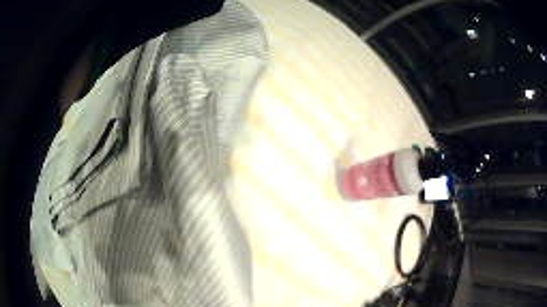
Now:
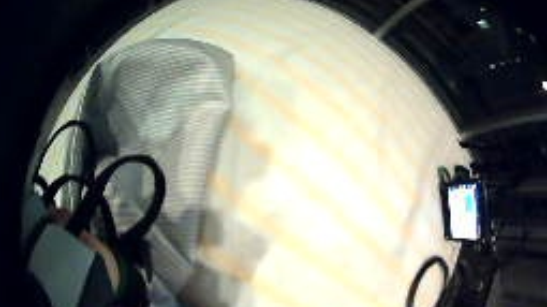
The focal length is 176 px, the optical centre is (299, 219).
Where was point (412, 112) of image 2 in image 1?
[393, 102]
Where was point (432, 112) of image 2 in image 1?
[408, 105]
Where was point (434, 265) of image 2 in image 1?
[413, 221]
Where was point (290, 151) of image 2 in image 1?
[307, 108]
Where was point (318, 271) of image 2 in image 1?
[328, 201]
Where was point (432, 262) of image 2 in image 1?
[411, 219]
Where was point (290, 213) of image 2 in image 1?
[307, 151]
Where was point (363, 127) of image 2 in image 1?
[357, 104]
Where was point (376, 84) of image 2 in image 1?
[366, 77]
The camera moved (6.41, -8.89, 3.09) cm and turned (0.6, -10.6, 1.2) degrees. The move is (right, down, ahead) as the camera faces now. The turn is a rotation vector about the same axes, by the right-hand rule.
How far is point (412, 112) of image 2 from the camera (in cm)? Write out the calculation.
In image 1: (393, 102)
Lens distortion: too large to triangulate
Estimated depth ~ 28.3 cm
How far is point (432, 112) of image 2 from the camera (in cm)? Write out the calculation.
In image 1: (408, 105)
Lens distortion: too large to triangulate
Estimated depth ~ 31.1 cm
